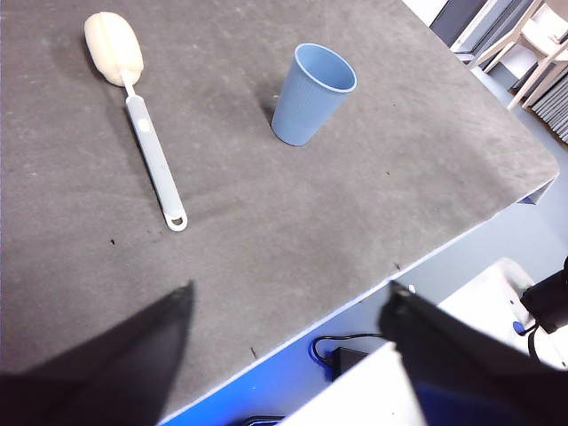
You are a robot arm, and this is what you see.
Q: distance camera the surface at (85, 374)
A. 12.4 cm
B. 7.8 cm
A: B
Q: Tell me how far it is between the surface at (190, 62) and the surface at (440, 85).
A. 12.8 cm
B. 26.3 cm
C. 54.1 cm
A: C
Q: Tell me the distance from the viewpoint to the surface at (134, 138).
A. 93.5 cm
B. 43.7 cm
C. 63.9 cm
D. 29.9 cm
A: B
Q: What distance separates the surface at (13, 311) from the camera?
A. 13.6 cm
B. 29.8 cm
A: B
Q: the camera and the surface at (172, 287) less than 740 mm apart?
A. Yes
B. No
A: A
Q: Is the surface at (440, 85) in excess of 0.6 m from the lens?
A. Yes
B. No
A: A
